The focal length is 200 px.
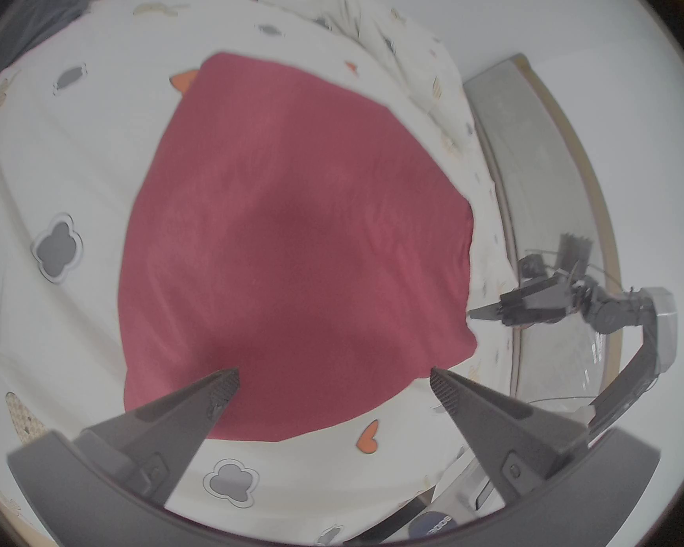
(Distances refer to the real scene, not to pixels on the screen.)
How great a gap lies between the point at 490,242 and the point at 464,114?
33.9cm

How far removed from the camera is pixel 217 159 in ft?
0.358

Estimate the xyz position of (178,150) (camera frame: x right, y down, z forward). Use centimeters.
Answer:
(-10.4, -8.0, 9.5)

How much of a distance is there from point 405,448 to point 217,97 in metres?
0.423

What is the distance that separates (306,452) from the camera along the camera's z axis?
14.6cm

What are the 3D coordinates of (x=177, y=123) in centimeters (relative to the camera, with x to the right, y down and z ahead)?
(-10.9, -10.1, 9.2)

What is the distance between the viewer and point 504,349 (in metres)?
0.509

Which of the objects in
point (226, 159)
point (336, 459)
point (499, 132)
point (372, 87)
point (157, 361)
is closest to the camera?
point (157, 361)

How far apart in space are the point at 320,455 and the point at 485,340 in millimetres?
428

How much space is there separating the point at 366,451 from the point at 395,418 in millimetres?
52

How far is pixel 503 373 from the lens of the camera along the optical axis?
49.8 centimetres

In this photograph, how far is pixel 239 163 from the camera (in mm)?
116

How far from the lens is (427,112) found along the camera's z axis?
0.369m

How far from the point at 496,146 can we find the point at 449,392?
1017mm

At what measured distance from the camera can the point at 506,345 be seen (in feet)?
1.722

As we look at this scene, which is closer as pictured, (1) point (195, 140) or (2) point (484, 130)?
(1) point (195, 140)

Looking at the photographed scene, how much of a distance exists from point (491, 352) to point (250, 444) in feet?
1.800

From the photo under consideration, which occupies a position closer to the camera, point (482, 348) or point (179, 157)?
point (179, 157)

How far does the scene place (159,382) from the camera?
0.258 feet

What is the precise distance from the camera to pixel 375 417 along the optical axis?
194 mm

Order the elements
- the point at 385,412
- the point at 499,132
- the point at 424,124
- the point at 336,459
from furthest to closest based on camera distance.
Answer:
1. the point at 499,132
2. the point at 424,124
3. the point at 385,412
4. the point at 336,459

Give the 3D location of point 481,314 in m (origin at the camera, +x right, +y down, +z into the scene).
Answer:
(0.200, 0.059, 0.260)

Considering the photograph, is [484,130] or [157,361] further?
[484,130]
